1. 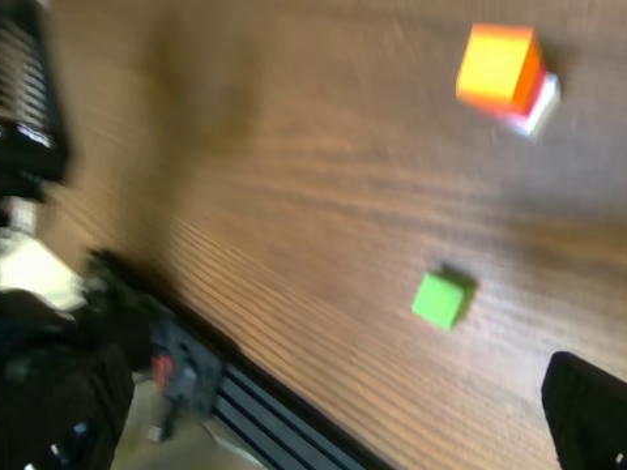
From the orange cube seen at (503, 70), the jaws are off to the left as seen in the photo.
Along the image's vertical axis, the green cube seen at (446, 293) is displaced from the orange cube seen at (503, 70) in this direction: down.
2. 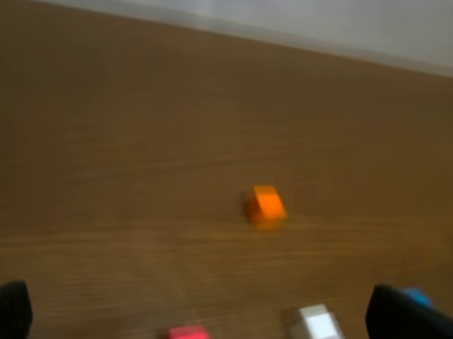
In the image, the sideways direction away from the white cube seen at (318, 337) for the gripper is left.
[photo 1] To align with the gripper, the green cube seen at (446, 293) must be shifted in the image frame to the left.
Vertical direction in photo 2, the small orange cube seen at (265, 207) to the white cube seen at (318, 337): down.
